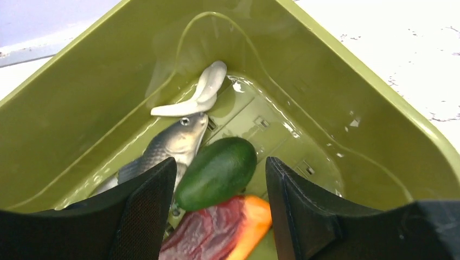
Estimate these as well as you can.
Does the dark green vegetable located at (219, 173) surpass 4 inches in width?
no

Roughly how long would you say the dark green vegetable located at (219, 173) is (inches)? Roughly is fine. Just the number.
4

